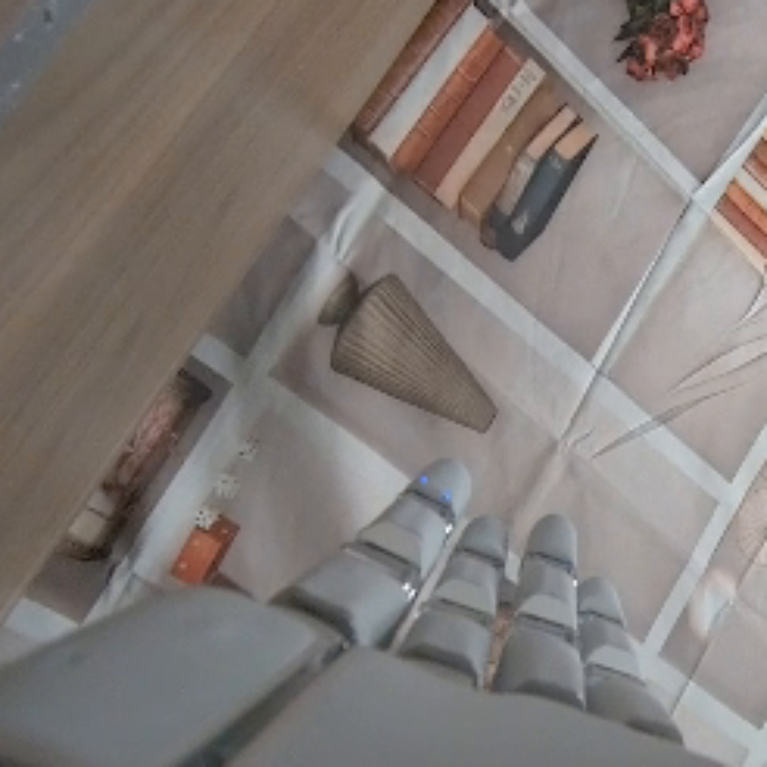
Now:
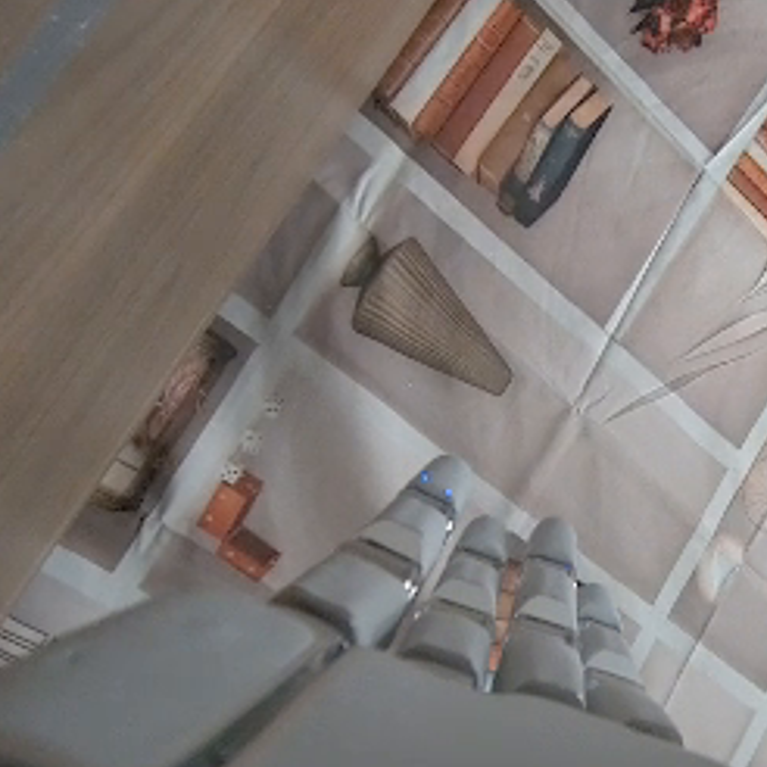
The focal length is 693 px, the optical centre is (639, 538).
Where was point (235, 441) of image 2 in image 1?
[209, 484]
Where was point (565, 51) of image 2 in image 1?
[549, 81]
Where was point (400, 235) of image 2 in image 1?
[380, 271]
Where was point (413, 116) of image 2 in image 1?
[392, 150]
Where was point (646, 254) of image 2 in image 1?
[634, 285]
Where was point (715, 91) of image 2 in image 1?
[703, 120]
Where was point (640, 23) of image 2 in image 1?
[625, 51]
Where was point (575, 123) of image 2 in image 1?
[559, 153]
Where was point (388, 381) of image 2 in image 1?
[367, 421]
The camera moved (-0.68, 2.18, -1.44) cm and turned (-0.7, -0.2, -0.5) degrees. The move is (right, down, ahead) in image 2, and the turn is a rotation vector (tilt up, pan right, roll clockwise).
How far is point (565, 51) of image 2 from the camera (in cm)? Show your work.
Same point in image 1: (549, 81)
Lens distortion: small, but non-square pixels can throw off triangulation
Estimated depth: about 54.6 cm
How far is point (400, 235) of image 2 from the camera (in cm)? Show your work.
Same point in image 1: (380, 271)
Lens distortion: small, but non-square pixels can throw off triangulation
Estimated depth: about 51.6 cm
